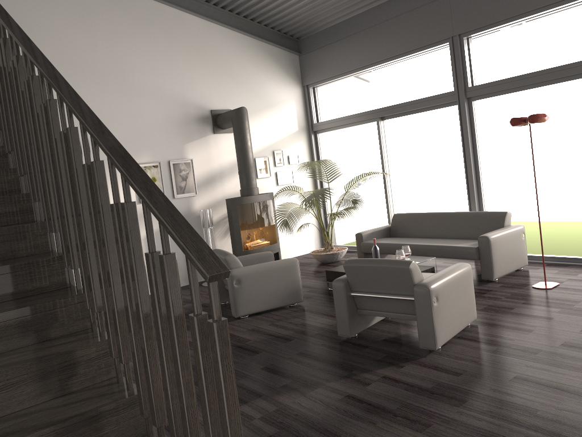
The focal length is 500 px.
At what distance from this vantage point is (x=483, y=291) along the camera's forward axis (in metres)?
5.40

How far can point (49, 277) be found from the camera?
8.53ft

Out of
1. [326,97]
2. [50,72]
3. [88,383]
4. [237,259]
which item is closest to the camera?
[88,383]

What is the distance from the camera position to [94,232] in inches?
83.6

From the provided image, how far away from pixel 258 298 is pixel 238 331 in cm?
56

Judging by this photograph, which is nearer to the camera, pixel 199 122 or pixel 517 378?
pixel 517 378

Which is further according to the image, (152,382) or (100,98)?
(100,98)

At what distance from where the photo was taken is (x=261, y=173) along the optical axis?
8.68 meters

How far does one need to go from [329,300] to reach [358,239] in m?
1.60

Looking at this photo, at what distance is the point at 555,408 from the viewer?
2866mm

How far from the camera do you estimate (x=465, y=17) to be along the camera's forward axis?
21.8 ft

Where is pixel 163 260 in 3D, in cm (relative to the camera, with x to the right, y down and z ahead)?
(-40, 20, 160)

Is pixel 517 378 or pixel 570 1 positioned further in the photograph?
pixel 570 1

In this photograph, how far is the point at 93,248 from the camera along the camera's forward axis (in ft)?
7.43

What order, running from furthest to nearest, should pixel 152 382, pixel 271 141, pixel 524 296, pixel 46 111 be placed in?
pixel 271 141
pixel 524 296
pixel 46 111
pixel 152 382

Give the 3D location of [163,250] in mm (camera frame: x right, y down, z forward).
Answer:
(-408, 166, 1617)

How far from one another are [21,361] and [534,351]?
10.9 ft

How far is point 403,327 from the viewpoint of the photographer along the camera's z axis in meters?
4.56

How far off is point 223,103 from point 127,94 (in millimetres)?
1604

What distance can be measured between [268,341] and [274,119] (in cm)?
507

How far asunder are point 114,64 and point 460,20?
15.8 ft

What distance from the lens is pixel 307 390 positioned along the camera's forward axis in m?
3.50

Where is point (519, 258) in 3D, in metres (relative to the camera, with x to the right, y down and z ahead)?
(2.72, 0.70, 6.01)
